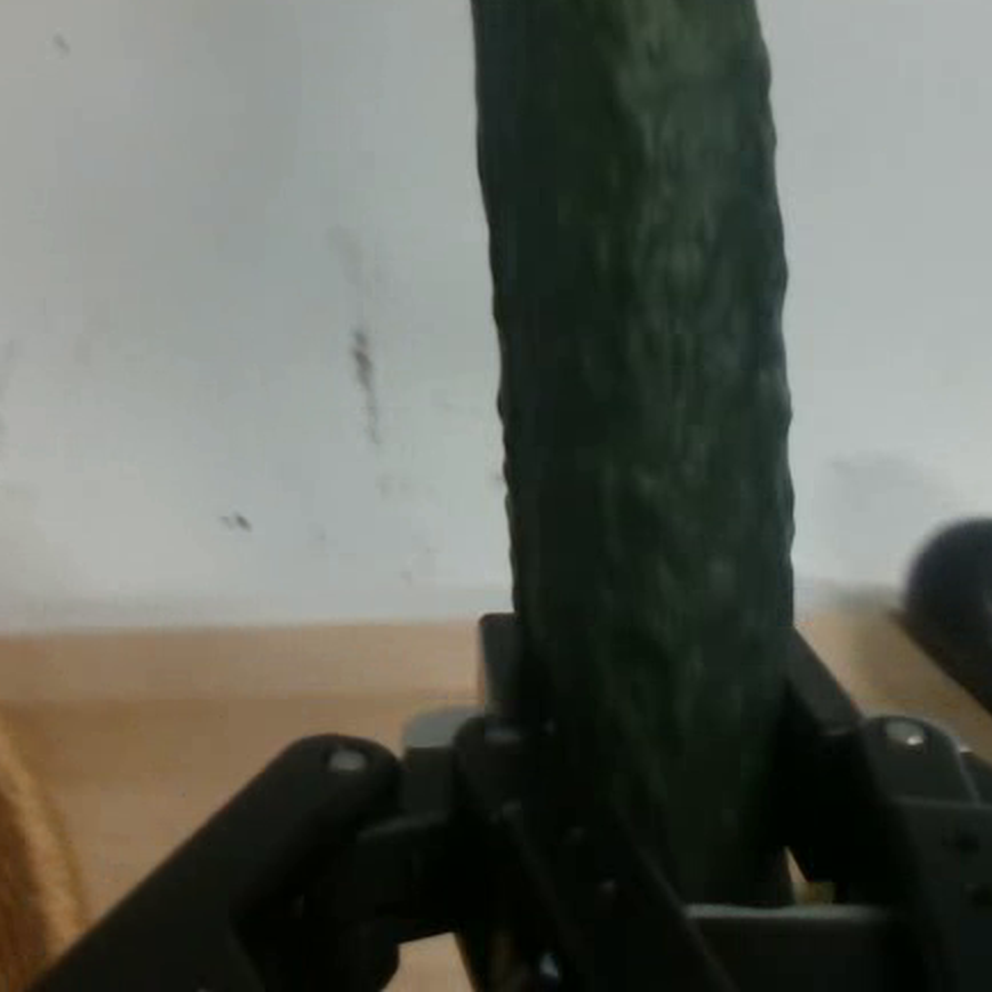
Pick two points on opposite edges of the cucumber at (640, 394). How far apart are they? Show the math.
True size ≈ 3.0 cm
Opposite edges: (498, 406), (785, 383)
Apparent size = √((785 - 498)² + (406 - 383)²) = 288 px
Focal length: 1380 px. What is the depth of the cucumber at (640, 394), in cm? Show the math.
Distance = focal length · true size / apparent size = 1380 · 3.0 / 288 = 14.4 cm
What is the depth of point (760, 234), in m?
0.14
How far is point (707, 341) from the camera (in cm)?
13.5
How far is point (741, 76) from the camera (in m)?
0.14
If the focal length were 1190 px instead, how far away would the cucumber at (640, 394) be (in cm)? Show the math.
Distance = focal length · true size / apparent size = 1190 · 3.0 / 288 = 12.4 cm
